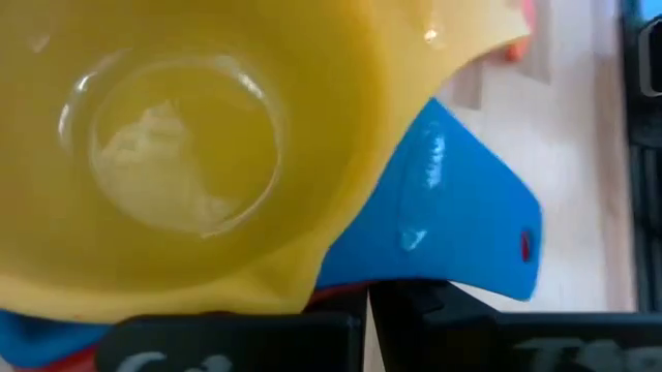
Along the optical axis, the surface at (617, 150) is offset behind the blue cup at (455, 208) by 10.2 cm.
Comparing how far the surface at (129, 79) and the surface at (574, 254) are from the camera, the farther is the surface at (574, 254).
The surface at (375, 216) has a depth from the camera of 6.8 cm.
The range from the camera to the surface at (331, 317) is 3.5 cm.
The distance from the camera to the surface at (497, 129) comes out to 15.4 cm.
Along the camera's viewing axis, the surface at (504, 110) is 15.7 cm out.
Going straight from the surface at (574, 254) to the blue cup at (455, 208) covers 12.0 cm.
